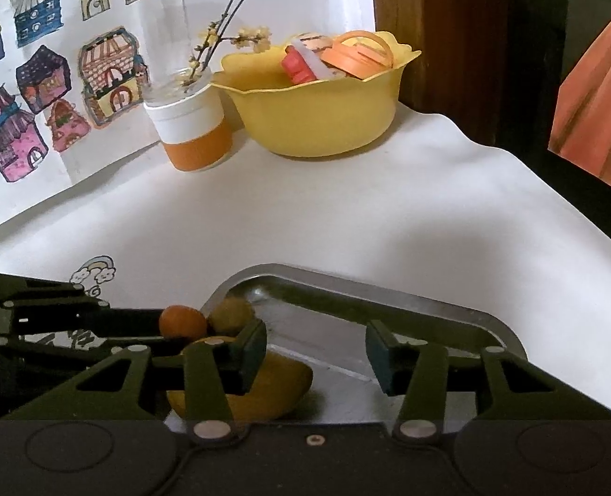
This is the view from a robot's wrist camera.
Operator: Depth estimate for the surface at (188, 299), please.
Robot: About 0.252 m.
Operator: How far are the surface at (49, 73) and the surface at (253, 460) from each other?
Robot: About 0.401 m.
Operator: Estimate the distance from the camera to the surface at (302, 64).
Robot: About 0.274 m.
Operator: How far off is the surface at (362, 355) from the surface at (96, 139)?
Robot: About 0.359 m.
